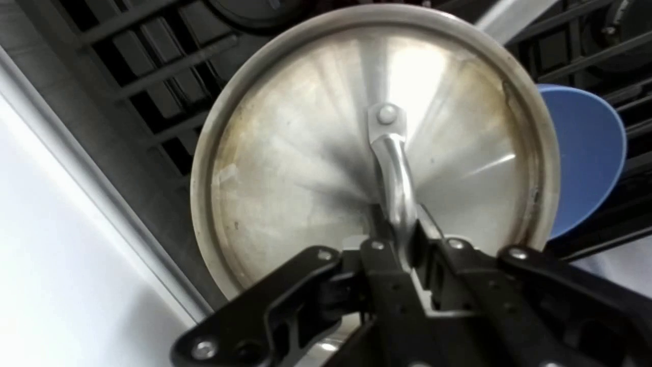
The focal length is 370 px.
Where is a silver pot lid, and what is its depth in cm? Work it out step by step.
Location: (286, 191)
Endpoints: (193, 168), (547, 112)
Apparent size = √((547 - 193)² + (168 - 112)²) = 358 px
True size ≈ 17.5 cm
Distance = focal length · true size / apparent size = 370 · 17.5 / 358 = 18.1 cm
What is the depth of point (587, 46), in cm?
37.0
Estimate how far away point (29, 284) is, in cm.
34.3
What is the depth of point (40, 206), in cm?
36.7
